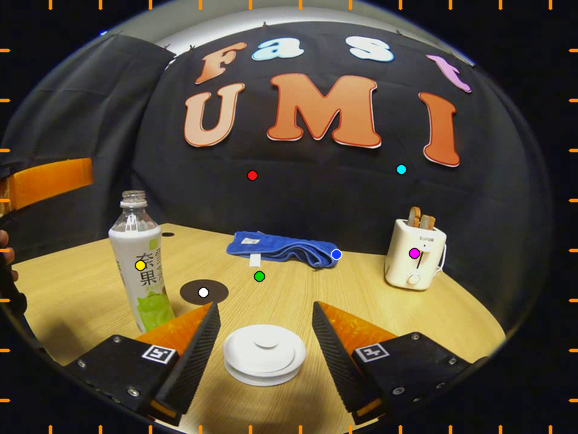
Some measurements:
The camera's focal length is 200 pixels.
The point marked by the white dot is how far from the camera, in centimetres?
29.2 cm.
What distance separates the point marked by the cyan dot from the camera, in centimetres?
47.2 cm.
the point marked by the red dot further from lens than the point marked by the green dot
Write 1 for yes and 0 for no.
1
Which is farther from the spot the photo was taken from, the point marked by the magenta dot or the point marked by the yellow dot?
The point marked by the magenta dot.
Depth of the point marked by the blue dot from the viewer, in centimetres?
51.6 cm.
